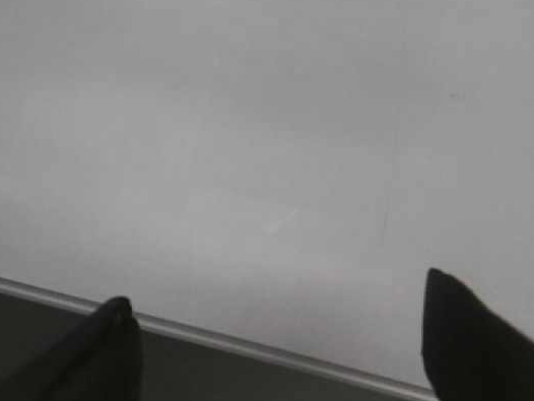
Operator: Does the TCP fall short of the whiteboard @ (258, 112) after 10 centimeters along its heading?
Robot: Yes
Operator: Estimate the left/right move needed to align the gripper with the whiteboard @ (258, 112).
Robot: Left: 0.012 meters
